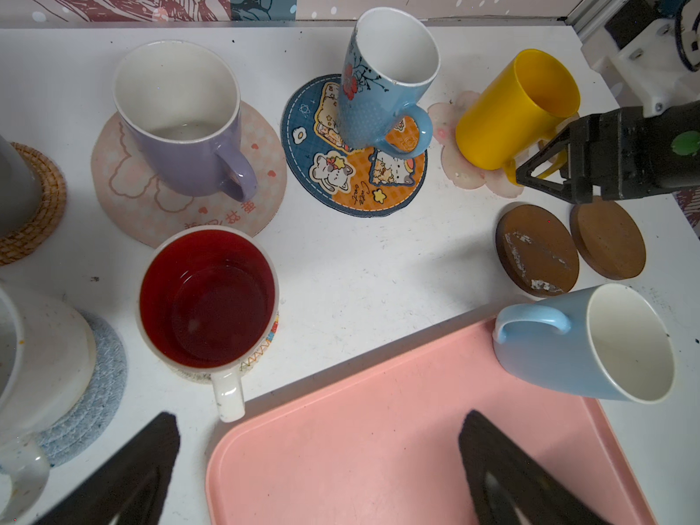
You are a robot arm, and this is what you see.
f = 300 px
Moving your eyes upward from the bottom of the picture, which do you hit first: the yellow cup @ x=507, y=103 or the scuffed brown disc @ x=536, y=248?
Answer: The scuffed brown disc
With col = int(2 * x / width), which index would the yellow cup @ x=507, y=103 get, column 1 or column 0?
Answer: Column 1
Want the scuffed brown disc @ x=536, y=248 farther from the image centre? Push it from which side, left or right?
Answer: Left
